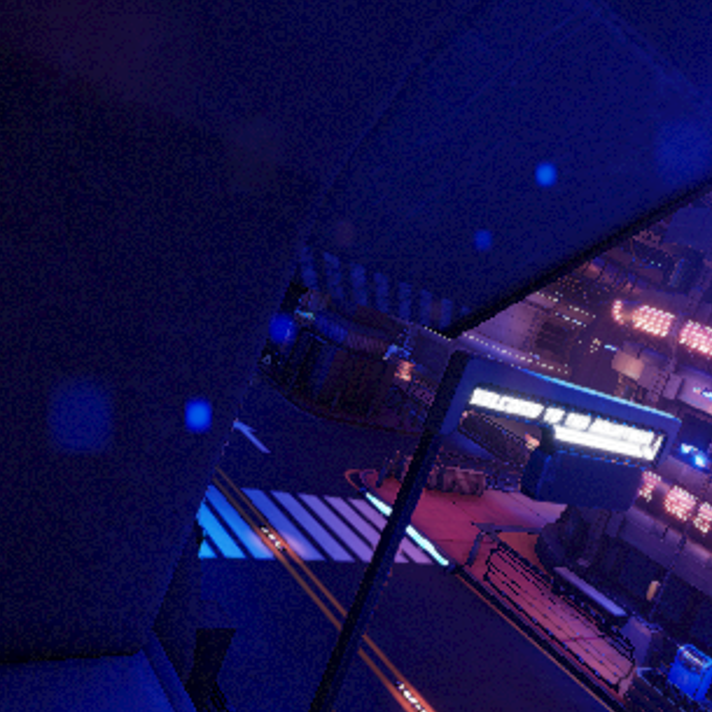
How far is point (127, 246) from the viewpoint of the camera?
15.9ft

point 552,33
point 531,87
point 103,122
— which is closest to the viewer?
point 103,122

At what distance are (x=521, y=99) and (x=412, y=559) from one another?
1790 cm

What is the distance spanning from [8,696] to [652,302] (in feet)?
75.6

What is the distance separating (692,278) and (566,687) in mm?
12967

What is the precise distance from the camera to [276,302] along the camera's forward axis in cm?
560

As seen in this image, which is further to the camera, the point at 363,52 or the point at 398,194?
the point at 398,194

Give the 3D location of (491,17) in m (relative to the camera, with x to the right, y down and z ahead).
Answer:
(1.14, -2.84, 5.92)

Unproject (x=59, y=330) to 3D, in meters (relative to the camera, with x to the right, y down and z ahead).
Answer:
(-1.84, -0.19, 4.81)

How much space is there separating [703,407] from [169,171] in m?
21.2

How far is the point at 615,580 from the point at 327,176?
22.2 meters

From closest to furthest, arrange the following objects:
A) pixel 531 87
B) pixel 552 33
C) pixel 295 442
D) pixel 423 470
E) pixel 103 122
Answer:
pixel 103 122
pixel 552 33
pixel 531 87
pixel 423 470
pixel 295 442

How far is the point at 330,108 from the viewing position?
4.98 meters

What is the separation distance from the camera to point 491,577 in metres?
23.1

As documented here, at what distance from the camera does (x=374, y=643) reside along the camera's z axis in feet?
57.0

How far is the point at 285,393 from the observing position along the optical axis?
1377 inches

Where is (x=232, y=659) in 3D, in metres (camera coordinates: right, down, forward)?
(-2.26, 5.58, 14.86)

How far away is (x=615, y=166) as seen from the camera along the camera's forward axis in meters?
7.95

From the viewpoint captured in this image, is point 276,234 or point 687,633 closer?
point 276,234

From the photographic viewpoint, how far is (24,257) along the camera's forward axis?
4.53 metres

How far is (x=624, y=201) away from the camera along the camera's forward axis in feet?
28.2

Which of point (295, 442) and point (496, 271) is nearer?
point (496, 271)

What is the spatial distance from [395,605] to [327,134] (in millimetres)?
16316
